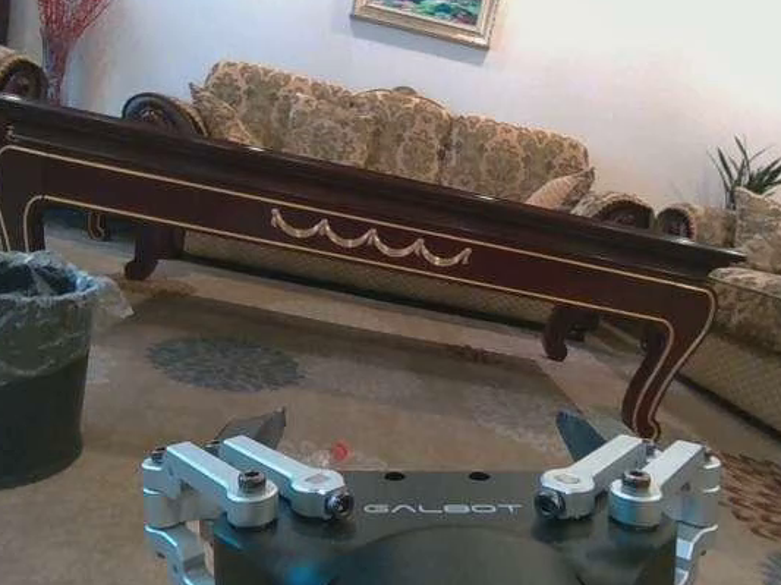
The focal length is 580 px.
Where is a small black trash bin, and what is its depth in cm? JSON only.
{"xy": [12, 314], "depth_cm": 70.4}
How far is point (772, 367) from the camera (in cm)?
168.9
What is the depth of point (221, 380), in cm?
127.6
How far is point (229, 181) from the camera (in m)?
1.268
